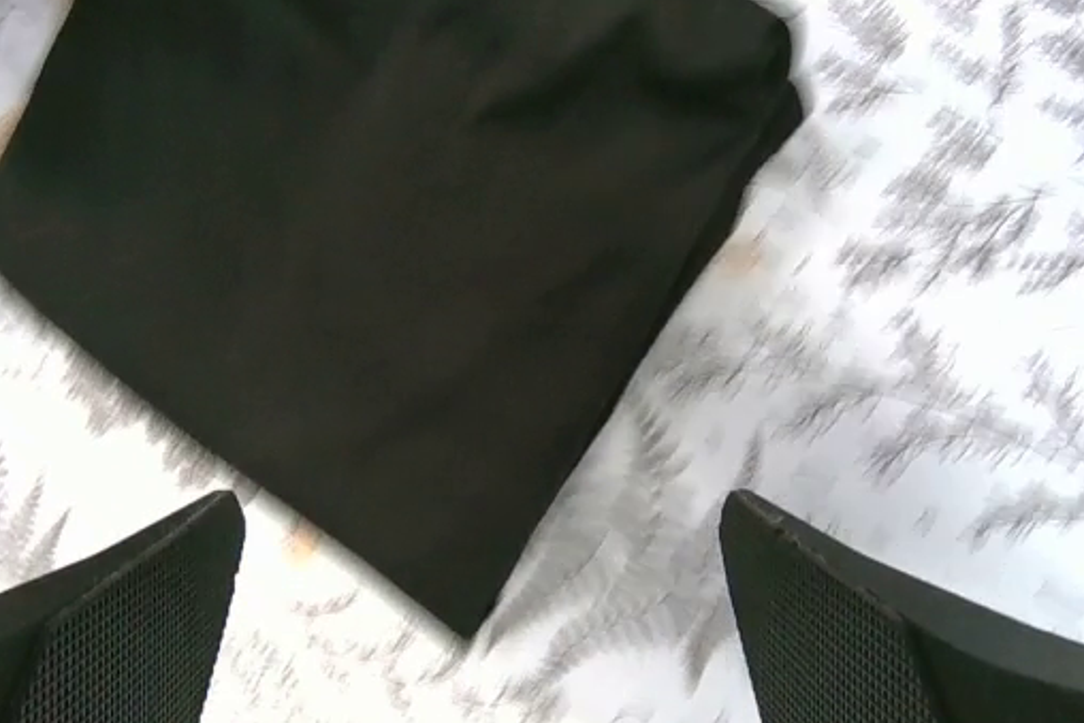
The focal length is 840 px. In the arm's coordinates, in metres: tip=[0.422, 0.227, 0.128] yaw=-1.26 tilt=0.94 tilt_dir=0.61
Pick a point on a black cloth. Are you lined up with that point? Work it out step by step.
Black cloth: at (374, 167)
Spot straight below the gripper: (630, 468)
Gap right in the picture ≈ -0.081 m
Gap up in the picture ≈ 0.097 m
Picture right, in the arm's axes = (cos(yaw), sin(yaw)) = (cos(-1.26), sin(-1.26)) = (0.306, -0.952)
Picture up, in the arm's axes = (-sin(yaw), cos(yaw)) = (0.952, 0.306)
Move = gap right × picture right + gap up × picture up = -0.081 × (0.306, -0.952) + 0.097 × (0.952, 0.306) = (0.068, 0.107) m
Goal = tip + move = (0.422, 0.227) + (0.068, 0.107) = (0.490, 0.334) m
Length of the move = √(0.068² + 0.107²) = 0.127 m
Lined up (within 0.02 m)? 0.127 ≥ 0.02, so no
